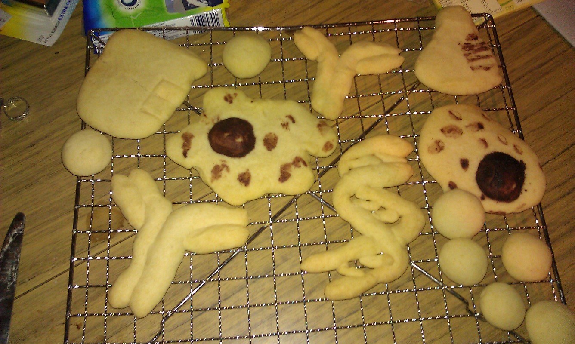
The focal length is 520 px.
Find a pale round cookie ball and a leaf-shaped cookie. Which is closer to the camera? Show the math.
Pale round cookie ball: pixel (458, 214), depth ~ 42.0 cm
Leaf-shaped cookie: pixel (457, 56), depth ~ 47.0 cm
Depths: 42.0 < 47.0
Answer: pale round cookie ball
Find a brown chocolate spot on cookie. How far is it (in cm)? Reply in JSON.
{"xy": [501, 177], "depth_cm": 43.1}
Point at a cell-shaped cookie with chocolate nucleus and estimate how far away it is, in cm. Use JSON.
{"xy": [251, 145], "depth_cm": 42.9}
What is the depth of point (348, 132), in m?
0.470
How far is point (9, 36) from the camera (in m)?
0.488
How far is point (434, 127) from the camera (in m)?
0.450
